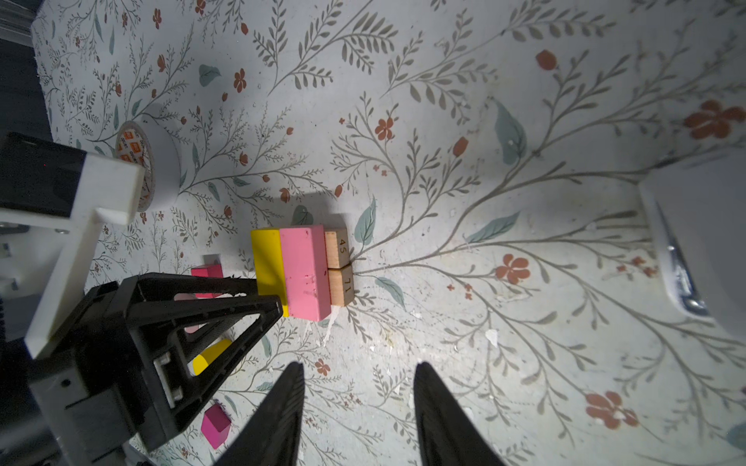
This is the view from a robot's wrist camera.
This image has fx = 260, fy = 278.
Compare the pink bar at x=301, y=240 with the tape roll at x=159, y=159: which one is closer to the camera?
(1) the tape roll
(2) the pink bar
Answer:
(2) the pink bar
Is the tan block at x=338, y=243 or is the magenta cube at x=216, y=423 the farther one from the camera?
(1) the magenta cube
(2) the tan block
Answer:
(1) the magenta cube
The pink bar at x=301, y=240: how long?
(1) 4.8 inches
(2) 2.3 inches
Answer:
(2) 2.3 inches
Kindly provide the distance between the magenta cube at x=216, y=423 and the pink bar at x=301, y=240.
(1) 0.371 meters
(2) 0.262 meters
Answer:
(2) 0.262 meters
